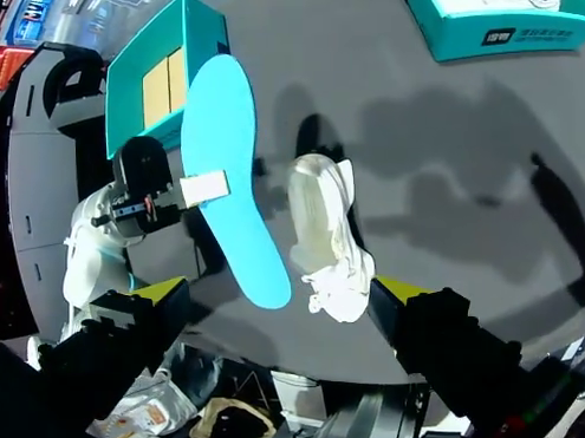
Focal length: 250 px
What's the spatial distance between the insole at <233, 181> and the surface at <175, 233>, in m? 0.514 metres.
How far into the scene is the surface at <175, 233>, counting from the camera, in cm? 63.7 centimetres.
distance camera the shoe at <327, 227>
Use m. 0.338 metres.
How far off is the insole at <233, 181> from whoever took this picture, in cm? 20.6 centimetres.
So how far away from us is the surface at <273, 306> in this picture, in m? 0.250 metres.
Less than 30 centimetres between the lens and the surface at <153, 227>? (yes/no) Yes.
